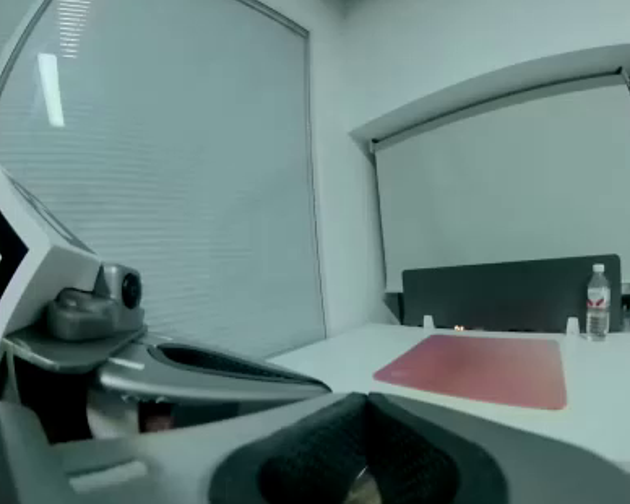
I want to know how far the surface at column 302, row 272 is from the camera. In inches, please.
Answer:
I'd say 40.5 in.
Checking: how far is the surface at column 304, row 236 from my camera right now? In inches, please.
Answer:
Around 41.5 in.
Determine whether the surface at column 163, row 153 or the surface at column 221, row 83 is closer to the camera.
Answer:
The surface at column 163, row 153 is in front.
